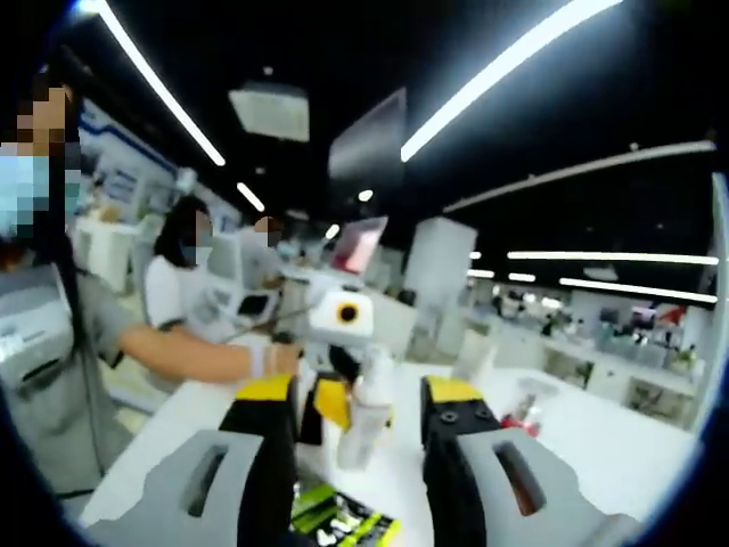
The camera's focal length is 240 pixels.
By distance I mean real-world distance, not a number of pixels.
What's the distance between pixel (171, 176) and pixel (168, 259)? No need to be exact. About 4.9 m.
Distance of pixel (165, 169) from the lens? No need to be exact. About 3.5 m.
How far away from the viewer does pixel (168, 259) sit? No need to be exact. About 0.7 m.
